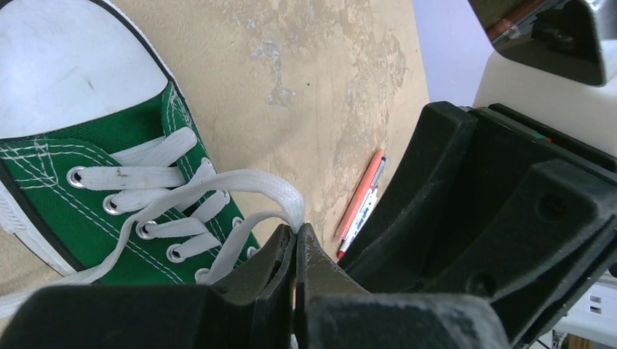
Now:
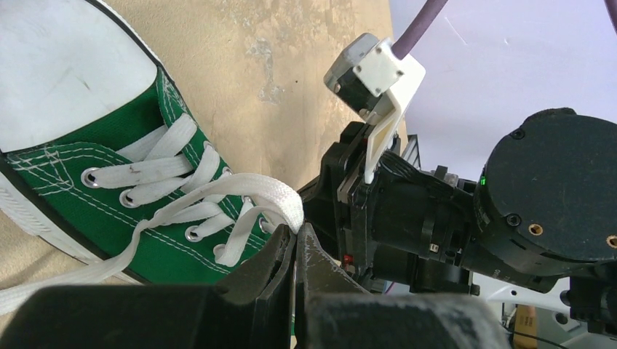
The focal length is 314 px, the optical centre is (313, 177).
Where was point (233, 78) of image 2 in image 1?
[236, 82]
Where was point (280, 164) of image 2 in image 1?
[291, 171]
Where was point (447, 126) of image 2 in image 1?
hidden
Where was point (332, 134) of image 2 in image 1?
[350, 139]
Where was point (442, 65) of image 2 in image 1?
[472, 64]
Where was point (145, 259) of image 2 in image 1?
[122, 275]
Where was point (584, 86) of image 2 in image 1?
out of view
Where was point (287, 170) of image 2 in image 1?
[299, 177]
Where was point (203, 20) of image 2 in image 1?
[202, 22]
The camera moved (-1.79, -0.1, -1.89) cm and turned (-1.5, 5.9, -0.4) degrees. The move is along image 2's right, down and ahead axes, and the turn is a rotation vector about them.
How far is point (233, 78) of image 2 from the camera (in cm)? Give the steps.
Match in image 1: (236, 82)
Lens distortion: small
Without the rotation = (236, 82) rotated by (1.5, -5.9, 0.4) degrees = (201, 69)
Disparity in x = 201 - 233 = -32 px
Pixels from centre = 201 - 313 = -112 px
Depth = (focal length * move right - pixels from centre * move ahead) / disparity = (314 * (-1.79) - (-112) * (-1.89)) / (-32) = (-562.06 - 211.68) / (-32) = -773.74 / (-32) = 24.2 cm
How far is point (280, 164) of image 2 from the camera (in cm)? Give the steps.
Match in image 1: (291, 171)
Lens distortion: small
Without the rotation = (291, 171) rotated by (1.5, -5.9, 0.4) degrees = (258, 162)
Disparity in x = 258 - 280 = -22 px
Pixels from centre = 258 - 313 = -55 px
Depth = (focal length * move right - pixels from centre * move ahead) / disparity = (314 * (-1.79) - (-55) * (-1.89)) / (-22) = (-562.06 - 103.95) / (-22) = -666.01 / (-22) = 30.3 cm
